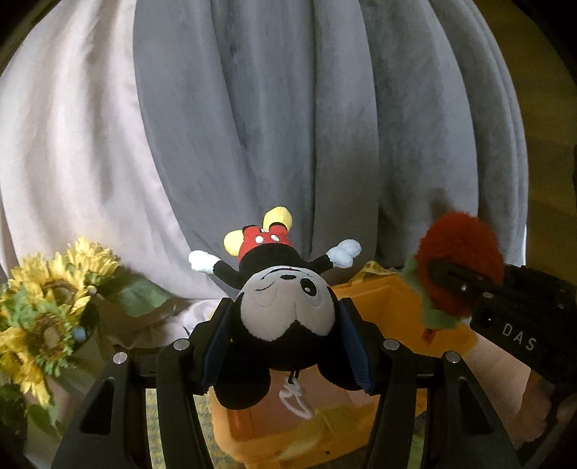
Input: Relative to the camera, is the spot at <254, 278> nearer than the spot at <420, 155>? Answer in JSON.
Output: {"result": true}
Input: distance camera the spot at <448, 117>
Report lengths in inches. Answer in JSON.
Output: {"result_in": 8.9}
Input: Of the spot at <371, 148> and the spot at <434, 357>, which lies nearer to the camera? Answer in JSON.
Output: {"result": "spot at <434, 357>"}
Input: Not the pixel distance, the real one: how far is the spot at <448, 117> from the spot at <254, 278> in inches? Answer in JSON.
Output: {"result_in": 14.0}
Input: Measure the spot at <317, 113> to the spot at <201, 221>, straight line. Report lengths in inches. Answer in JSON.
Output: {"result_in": 8.7}
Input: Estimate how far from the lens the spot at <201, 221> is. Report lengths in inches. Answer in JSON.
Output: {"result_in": 11.5}
